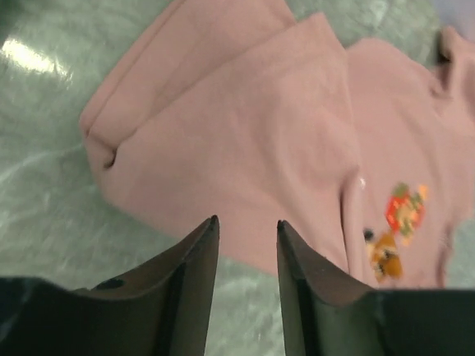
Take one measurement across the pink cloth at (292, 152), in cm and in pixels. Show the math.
Real size: about 25.8 cm
Edge pixels: (265, 270), (324, 16)
Size in the image = sqrt((324 - 265)^2 + (270 - 16)^2) = 261 px
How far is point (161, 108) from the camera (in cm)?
24.2
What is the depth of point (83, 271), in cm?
23.9
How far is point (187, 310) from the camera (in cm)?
8.9
